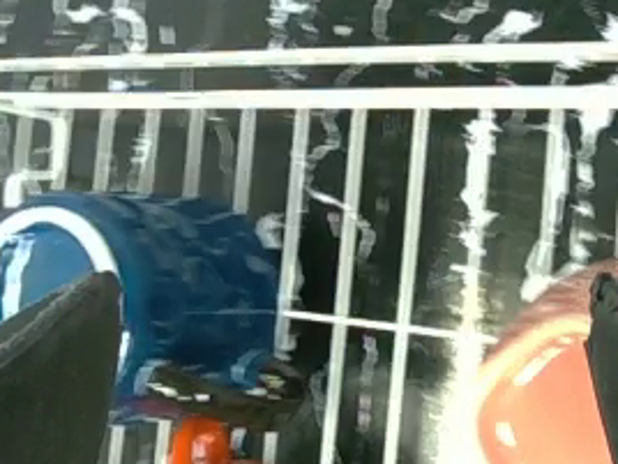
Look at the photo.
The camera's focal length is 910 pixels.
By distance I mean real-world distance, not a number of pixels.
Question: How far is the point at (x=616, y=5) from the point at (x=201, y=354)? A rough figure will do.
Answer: 21 cm

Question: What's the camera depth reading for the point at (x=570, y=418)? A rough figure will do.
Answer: 20 cm

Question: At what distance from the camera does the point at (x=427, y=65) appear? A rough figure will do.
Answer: 39 cm

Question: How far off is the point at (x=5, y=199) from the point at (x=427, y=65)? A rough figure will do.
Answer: 26 cm

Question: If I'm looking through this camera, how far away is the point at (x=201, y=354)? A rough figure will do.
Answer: 33 cm

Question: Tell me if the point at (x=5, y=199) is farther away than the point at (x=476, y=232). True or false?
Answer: True

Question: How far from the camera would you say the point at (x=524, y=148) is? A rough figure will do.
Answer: 36 cm

